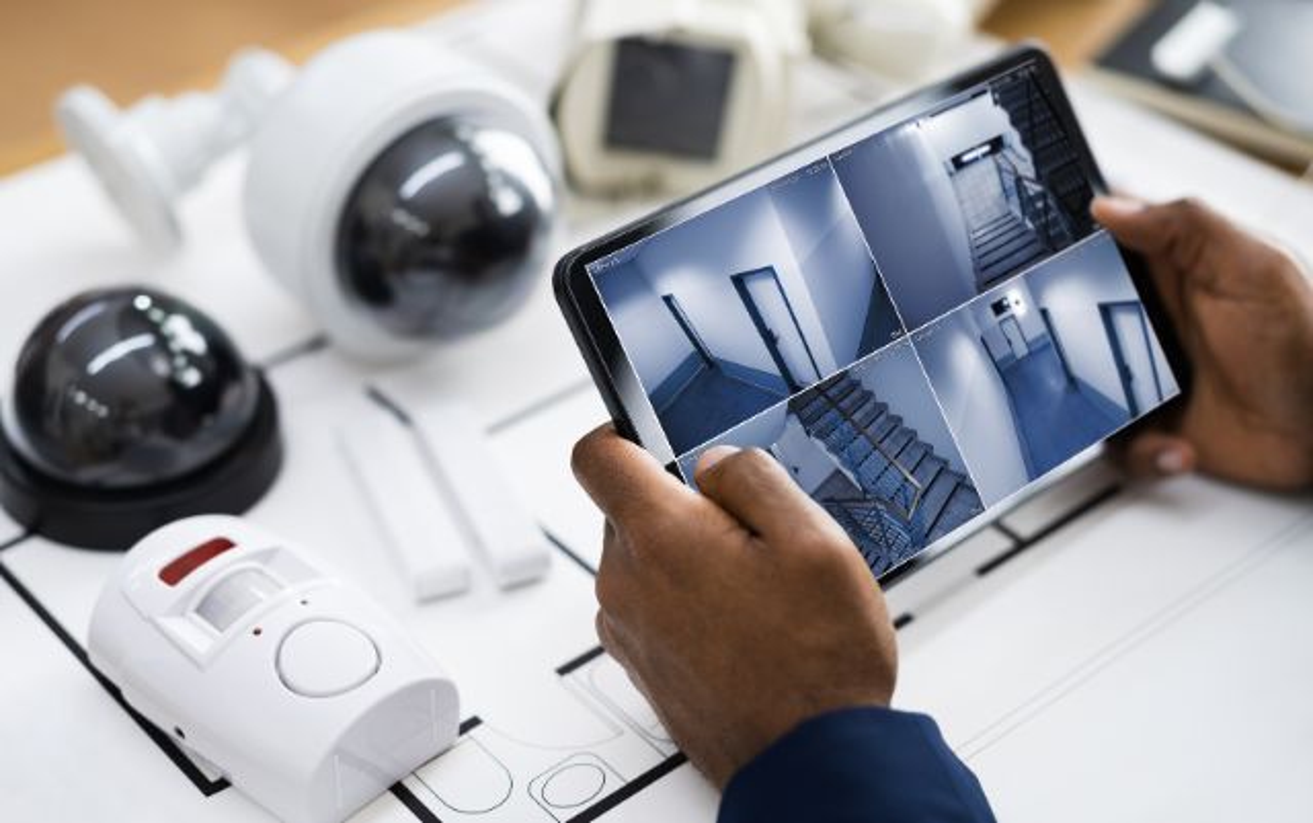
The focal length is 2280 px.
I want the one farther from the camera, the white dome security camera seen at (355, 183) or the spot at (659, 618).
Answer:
The white dome security camera seen at (355, 183)
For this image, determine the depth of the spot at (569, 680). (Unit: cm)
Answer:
~82.9 centimetres
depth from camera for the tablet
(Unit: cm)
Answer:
~82.8 centimetres
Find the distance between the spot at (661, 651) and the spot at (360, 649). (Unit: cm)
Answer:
~10.3 centimetres
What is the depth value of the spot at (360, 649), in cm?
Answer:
~77.8 centimetres
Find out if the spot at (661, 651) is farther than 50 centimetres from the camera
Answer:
Yes
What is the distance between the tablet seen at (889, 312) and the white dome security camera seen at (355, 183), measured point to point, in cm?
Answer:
~23.2 centimetres
